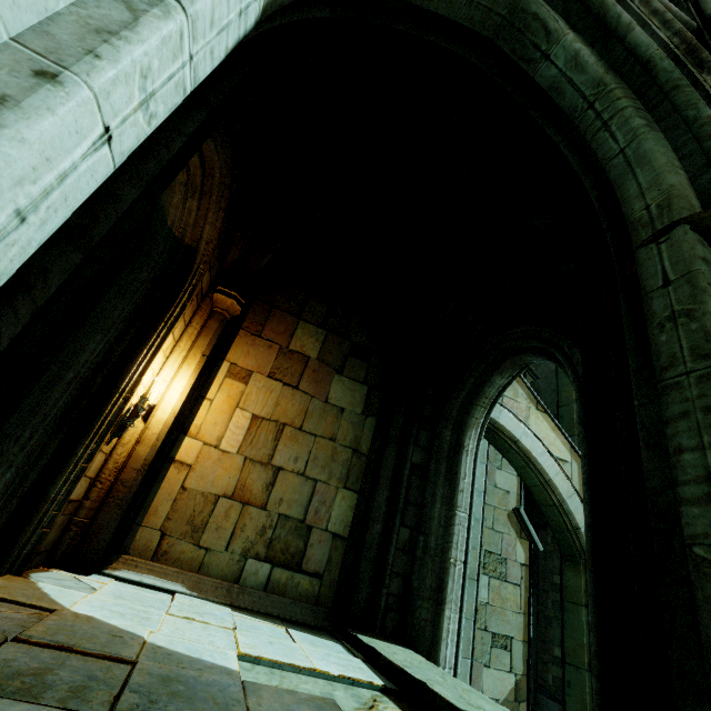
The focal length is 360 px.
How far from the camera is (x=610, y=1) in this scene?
232 cm

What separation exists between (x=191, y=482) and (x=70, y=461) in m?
2.00

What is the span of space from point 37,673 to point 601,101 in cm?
509

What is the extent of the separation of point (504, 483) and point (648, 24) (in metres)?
12.0

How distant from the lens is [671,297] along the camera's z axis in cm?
182

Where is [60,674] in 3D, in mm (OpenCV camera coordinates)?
(-1791, 1939, 2158)

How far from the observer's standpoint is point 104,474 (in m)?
4.88

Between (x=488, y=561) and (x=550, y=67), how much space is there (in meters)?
11.9

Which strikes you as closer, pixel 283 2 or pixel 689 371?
pixel 689 371

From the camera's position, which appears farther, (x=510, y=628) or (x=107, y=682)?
(x=510, y=628)

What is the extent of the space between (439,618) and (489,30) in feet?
22.2

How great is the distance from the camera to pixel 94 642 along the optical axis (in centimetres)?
262

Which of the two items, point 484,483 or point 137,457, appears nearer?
point 137,457

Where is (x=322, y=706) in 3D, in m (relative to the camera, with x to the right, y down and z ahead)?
(-0.24, 2.61, 2.65)

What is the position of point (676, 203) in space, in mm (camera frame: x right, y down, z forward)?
(1810, -856, 2008)

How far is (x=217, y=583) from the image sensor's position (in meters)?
5.28

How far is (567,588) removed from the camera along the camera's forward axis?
281 inches

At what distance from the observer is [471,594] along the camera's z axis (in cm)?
1009

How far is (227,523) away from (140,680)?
357 centimetres

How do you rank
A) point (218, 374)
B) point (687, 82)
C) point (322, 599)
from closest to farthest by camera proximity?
point (687, 82) → point (322, 599) → point (218, 374)

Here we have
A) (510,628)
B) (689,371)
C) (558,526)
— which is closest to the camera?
(689,371)

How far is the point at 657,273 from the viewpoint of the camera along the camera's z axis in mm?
1947

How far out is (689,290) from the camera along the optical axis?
1.75m
